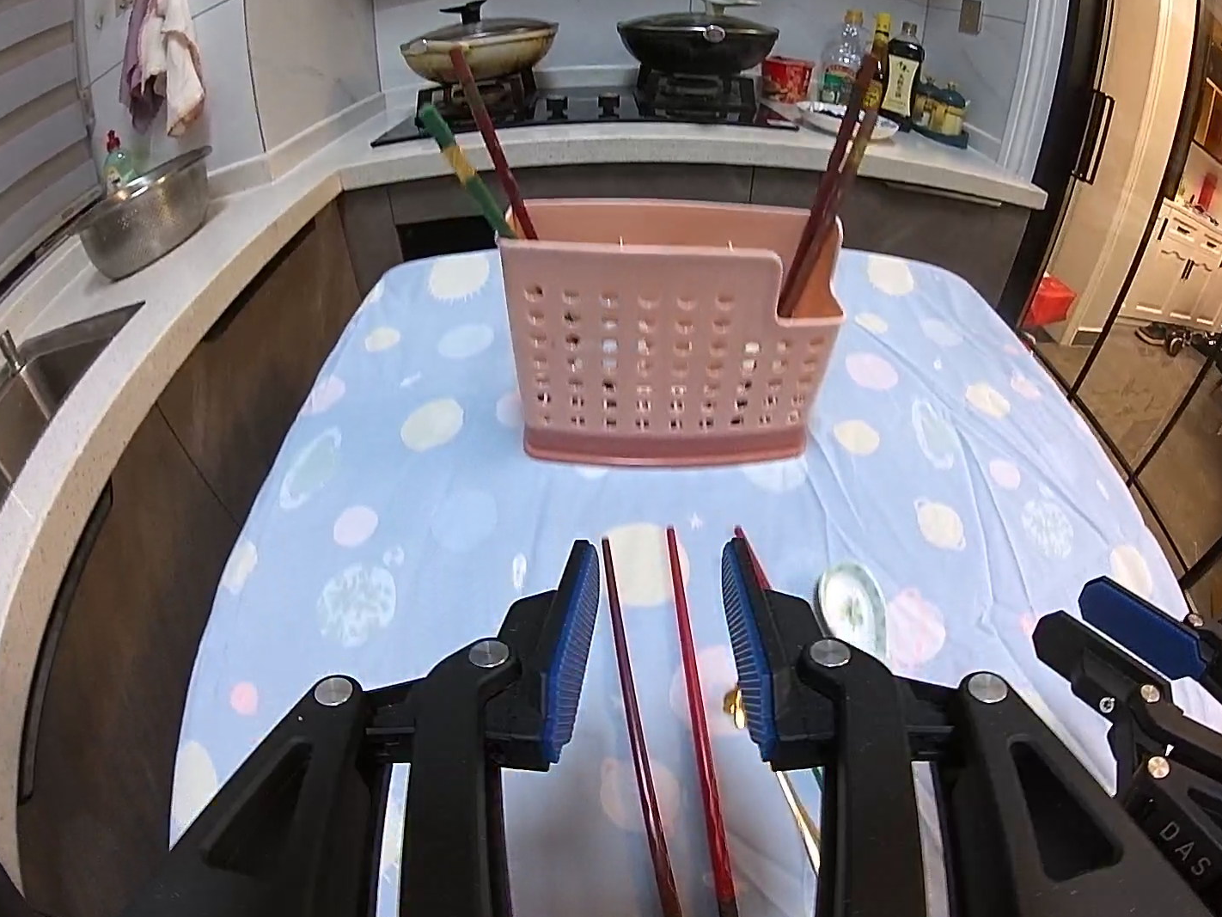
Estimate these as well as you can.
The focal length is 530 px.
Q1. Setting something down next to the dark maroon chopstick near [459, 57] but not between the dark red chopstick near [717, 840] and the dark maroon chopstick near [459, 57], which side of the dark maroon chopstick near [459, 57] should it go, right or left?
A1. Left.

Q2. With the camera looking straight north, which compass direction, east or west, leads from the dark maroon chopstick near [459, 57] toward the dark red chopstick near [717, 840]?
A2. East.

